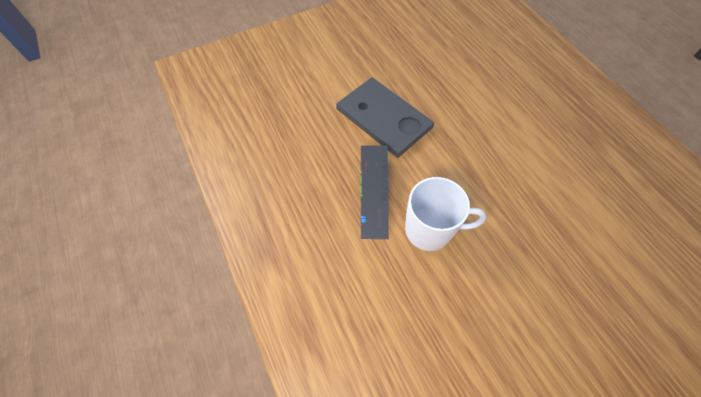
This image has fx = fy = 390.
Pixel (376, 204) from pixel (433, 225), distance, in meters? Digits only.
0.107
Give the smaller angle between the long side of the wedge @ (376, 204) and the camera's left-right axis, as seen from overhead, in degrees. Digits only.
89
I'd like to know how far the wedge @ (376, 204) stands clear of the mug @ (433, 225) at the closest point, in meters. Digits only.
0.030
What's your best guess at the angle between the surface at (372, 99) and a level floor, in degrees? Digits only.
0
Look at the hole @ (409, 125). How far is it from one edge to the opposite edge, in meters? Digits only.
0.047
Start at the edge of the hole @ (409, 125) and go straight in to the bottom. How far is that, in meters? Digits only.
0.008
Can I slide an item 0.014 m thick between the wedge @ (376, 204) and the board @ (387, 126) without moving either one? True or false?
True.
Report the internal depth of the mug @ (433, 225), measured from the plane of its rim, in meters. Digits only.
0.096
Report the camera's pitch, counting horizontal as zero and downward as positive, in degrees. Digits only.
62
